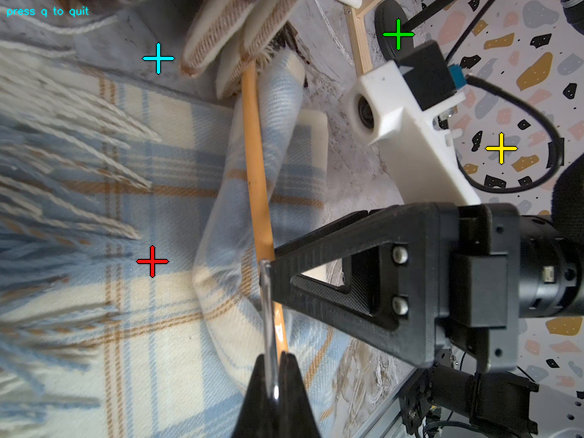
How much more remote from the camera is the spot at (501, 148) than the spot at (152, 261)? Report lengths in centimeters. 41.7 centimetres
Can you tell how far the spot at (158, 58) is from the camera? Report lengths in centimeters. 19.5 centimetres
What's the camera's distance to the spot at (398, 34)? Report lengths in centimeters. 46.1 centimetres
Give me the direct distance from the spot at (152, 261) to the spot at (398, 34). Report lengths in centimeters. 53.0 centimetres
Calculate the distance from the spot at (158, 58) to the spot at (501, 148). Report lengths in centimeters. 69.3 centimetres
